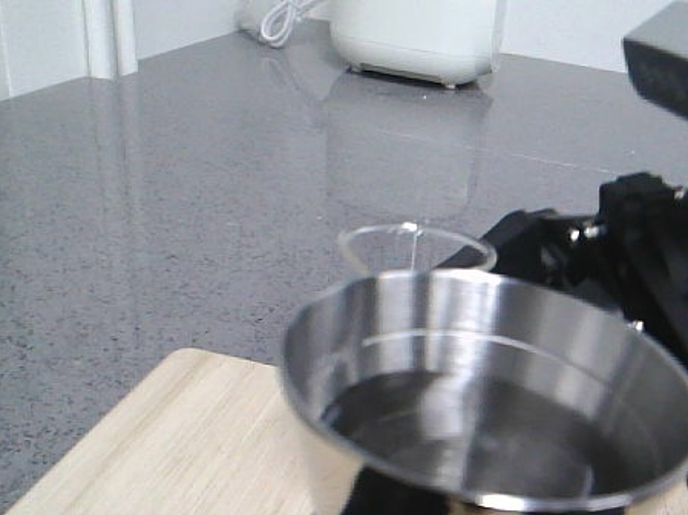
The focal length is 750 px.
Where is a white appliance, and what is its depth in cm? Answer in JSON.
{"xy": [445, 42], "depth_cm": 87.7}
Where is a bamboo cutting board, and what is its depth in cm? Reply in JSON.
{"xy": [176, 501], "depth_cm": 25.1}
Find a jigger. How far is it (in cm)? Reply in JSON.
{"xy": [486, 414], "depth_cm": 10.6}
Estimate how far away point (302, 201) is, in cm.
55.0
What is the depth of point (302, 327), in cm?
8.8
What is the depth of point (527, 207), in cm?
60.2
